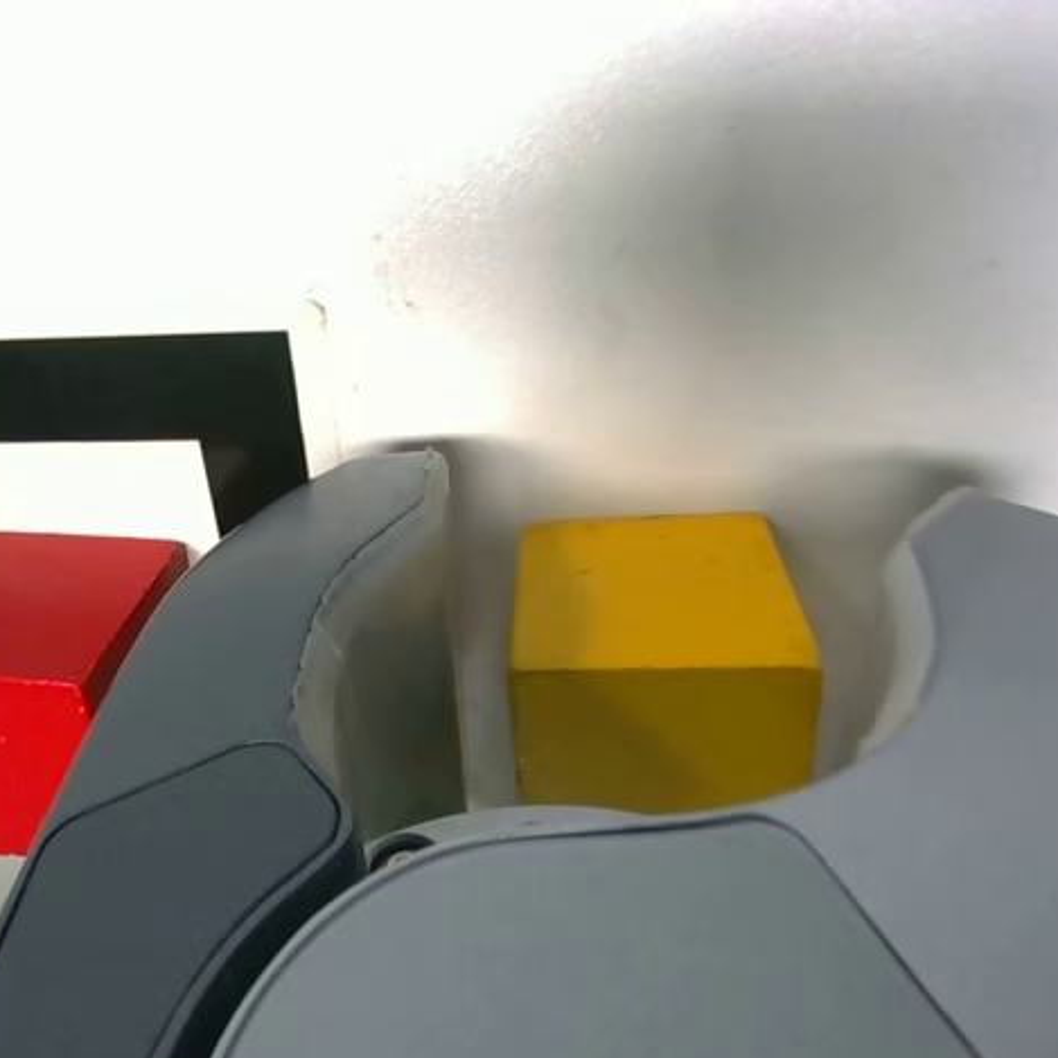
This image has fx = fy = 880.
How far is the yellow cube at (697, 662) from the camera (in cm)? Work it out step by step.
True span ≈ 3.9 cm
Endpoints: (510, 671), (816, 657)
Span in the image = √((816 − 510)² + (671 − 657)²) = 306 px
Distance = focal length × true span ÷ span in the image = 880 × 3.9 ÷ 306 = 11.2 cm
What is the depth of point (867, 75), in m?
0.110
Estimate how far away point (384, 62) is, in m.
0.116
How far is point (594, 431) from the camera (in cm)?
13.9
